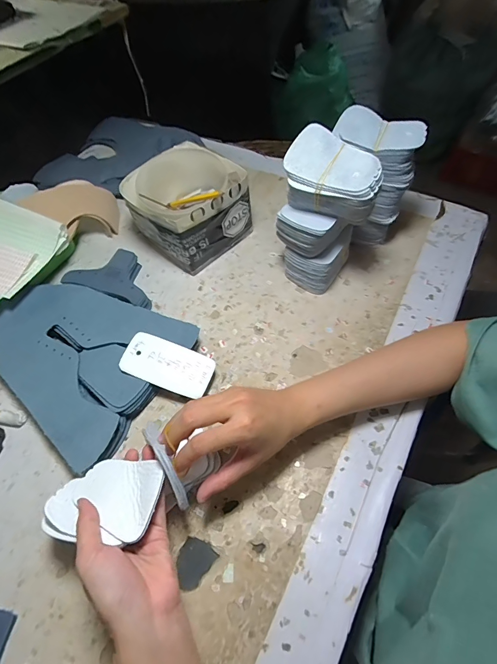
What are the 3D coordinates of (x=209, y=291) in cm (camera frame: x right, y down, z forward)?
(-5.6, -5.7, 51.2)

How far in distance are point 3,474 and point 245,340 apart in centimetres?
31.0

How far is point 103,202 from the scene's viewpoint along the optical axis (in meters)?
0.58

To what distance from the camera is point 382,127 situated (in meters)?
0.43

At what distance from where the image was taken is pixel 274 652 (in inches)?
12.05

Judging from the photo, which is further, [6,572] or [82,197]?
[82,197]

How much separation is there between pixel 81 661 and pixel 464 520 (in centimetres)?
33.6

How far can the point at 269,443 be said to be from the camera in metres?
0.32

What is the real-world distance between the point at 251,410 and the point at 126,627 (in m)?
0.17

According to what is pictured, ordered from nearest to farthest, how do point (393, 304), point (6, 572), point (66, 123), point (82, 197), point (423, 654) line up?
point (423, 654), point (6, 572), point (393, 304), point (82, 197), point (66, 123)

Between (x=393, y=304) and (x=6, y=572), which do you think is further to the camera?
(x=393, y=304)

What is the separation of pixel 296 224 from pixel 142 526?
1.096ft

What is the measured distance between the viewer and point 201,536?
1.163 ft

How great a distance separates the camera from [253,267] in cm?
53.0

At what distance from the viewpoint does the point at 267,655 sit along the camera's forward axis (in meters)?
0.31

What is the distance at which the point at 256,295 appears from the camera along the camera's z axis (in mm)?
502

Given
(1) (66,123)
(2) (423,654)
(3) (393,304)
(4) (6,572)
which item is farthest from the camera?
(1) (66,123)

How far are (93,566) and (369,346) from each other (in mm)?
355

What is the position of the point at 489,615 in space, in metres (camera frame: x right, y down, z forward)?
(0.141, 0.166, 0.213)

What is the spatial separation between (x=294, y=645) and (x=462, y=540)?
0.17 metres

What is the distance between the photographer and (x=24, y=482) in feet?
1.29

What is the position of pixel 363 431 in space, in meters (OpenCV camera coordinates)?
(0.126, 0.109, 0.397)

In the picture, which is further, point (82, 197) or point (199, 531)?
point (82, 197)
